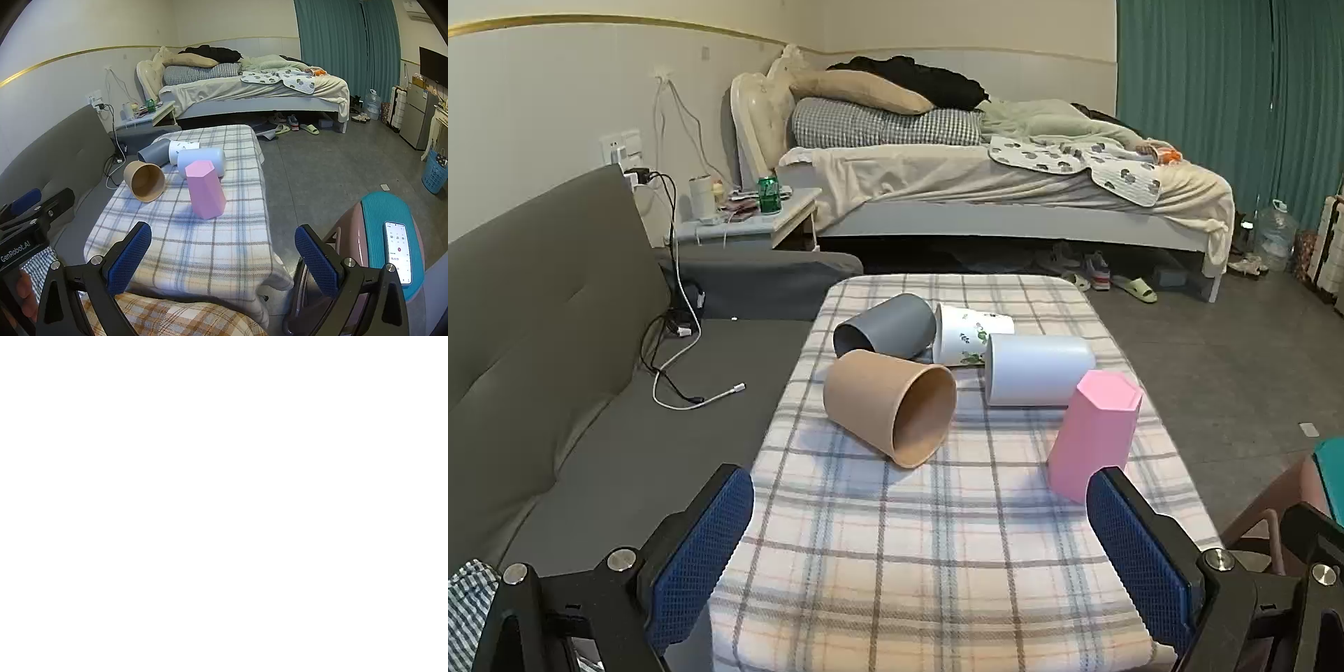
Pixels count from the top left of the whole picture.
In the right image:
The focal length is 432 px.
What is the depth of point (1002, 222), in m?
1.611
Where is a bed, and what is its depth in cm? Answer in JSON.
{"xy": [1005, 179], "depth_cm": 153.1}
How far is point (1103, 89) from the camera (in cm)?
248.3
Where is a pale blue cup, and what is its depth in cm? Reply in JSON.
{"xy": [1039, 371], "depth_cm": 38.5}
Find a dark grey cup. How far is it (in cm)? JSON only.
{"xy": [885, 325], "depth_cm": 44.3}
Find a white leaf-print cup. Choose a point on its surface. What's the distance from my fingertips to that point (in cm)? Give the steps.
Where the fingertips would meet: pixel (918, 463), depth ≈ 13.1 cm
White leaf-print cup: pixel (969, 333), depth ≈ 44.6 cm
Forward = object depth − fingertip depth = 44.6 − 13.1 = 31.5 cm
Right of the fingertips ≈ 5.3 cm
Down from the fingertips ≈ -5.3 cm
Straight-line distance = √(forward² + right² + down²) = √(31.5² + 5.3² + (-5.3)²) = 32.4 cm
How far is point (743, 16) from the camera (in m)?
1.337
